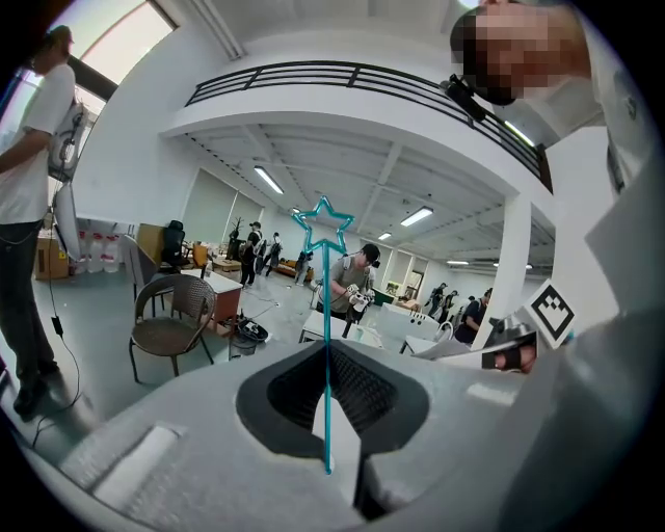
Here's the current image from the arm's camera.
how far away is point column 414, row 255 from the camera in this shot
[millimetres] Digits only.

4360

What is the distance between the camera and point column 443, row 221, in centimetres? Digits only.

308.3

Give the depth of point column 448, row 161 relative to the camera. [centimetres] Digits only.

121.1

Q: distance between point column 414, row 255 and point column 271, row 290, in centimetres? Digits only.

425.6

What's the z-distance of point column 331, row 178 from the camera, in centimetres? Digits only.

302.5

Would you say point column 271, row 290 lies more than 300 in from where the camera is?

No

